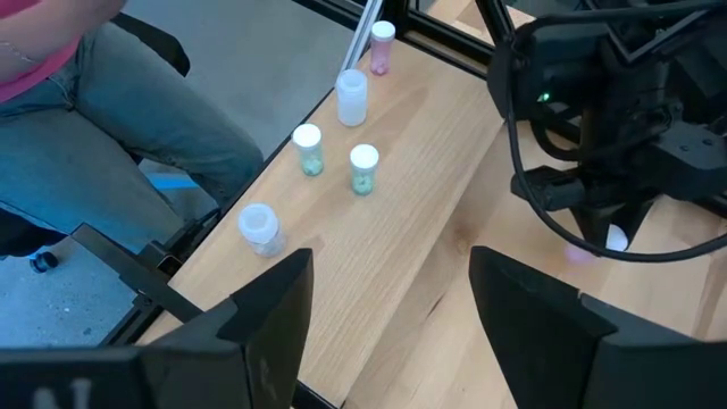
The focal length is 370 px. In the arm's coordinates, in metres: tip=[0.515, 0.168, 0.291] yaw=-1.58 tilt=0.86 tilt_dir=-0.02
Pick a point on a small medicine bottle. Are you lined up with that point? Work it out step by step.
Small medicine bottle: pixel (307, 134)
Spot straight below the gripper: (372, 359)
Offset right in the image ~ -0.065 m
Offset up in the image ~ 0.187 m
Image right, in the arm's axes = (cos(yaw), sin(yaw)) = (cos(-1.58), sin(-1.58)) = (-0.009, -1.000)
Image up, in the arm's axes = (-sin(yaw), cos(yaw)) = (1.000, -0.009)
Move = offset right * image right + offset up * image up = -0.065 * (-0.009, -1.000) + 0.187 * (1.000, -0.009) = (0.188, 0.063) m
New position = tip + move = (0.515, 0.168) + (0.188, 0.063) = (0.703, 0.231) m
Distance to move = sqrt(0.188**2 + 0.063**2) = 0.198 m
Lined up (within 0.02 m)? 0.198 >= 0.02, so no
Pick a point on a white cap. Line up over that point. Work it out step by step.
White cap: pixel (258, 223)
Spot straight below the gripper: (372, 359)
Offset right in the image ~ -0.100 m
Offset up in the image ~ 0.096 m
Image right, in the arm's axes = (cos(yaw), sin(yaw)) = (cos(-1.58), sin(-1.58)) = (-0.009, -1.000)
Image up, in the arm's axes = (-sin(yaw), cos(yaw)) = (1.000, -0.009)
Move = offset right * image right + offset up * image up = -0.100 * (-0.009, -1.000) + 0.096 * (1.000, -0.009) = (0.097, 0.099) m
New position = tip + move = (0.515, 0.168) + (0.097, 0.099) = (0.612, 0.267) m
Distance to move = sqrt(0.097**2 + 0.099**2) = 0.139 m
Lined up before the move (within 0.02 m)? 0.139 >= 0.02, so no
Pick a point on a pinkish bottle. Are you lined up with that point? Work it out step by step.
Pinkish bottle: pixel (382, 30)
Spot straight below the gripper: (372, 359)
Offset right in the image ~ 0.009 m
Offset up in the image ~ 0.332 m
Image right, in the arm's axes = (cos(yaw), sin(yaw)) = (cos(-1.58), sin(-1.58)) = (-0.009, -1.000)
Image up, in the arm's axes = (-sin(yaw), cos(yaw)) = (1.000, -0.009)
Move = offset right * image right + offset up * image up = 0.009 * (-0.009, -1.000) + 0.332 * (1.000, -0.009) = (0.332, -0.012) m
New position = tip + move = (0.515, 0.168) + (0.332, -0.012) = (0.847, 0.156) m
Distance to move = sqrt(0.332**2 + (-0.012)**2) = 0.332 m
Lined up (within 0.02 m)? 0.332 >= 0.02, so no
